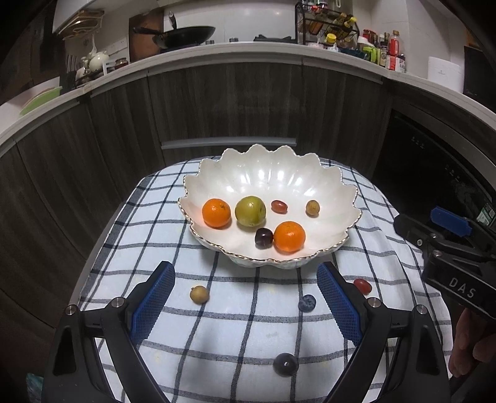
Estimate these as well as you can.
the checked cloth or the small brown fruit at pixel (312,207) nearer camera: The checked cloth
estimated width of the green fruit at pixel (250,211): 0.047 m
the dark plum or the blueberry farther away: The dark plum
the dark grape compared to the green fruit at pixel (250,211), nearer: The dark grape
